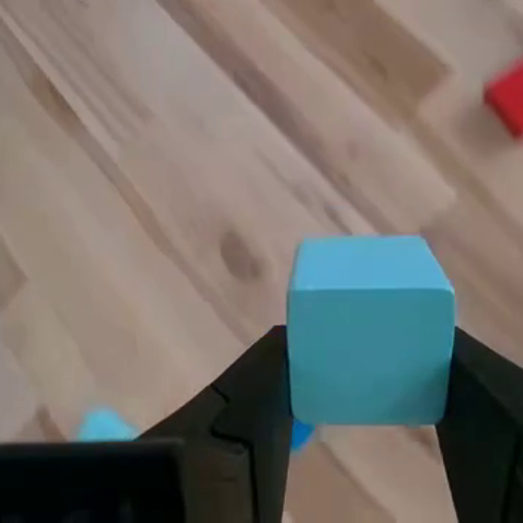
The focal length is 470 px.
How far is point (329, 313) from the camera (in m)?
0.085
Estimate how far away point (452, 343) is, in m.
0.085
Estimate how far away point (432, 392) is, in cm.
8.7
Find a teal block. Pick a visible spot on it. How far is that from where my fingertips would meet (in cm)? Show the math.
Where the fingertips would meet: at (358, 342), depth ≈ 10.9 cm
Teal block: at (369, 292), depth ≈ 8.3 cm
Ahead = object depth − fingertip depth = 8.3 − 10.9 = -2.6 cm
Right of the fingertips ≈ 0.0 cm
Down from the fingertips ≈ -1.3 cm
Distance = √(ahead² + right² + down²) = √((-2.6)² + 0.0² + (-1.3)²) = 2.9 cm
